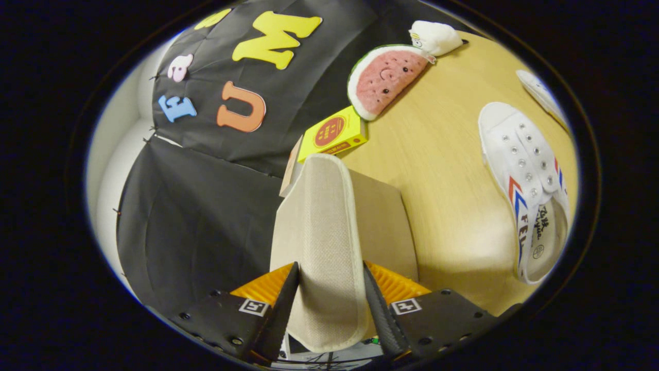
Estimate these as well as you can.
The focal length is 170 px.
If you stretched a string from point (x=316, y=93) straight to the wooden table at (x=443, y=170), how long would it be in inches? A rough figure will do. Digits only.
27
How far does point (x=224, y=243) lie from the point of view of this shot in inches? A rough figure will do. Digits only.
31
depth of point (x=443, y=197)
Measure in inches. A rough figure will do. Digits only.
8
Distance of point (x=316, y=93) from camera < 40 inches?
yes
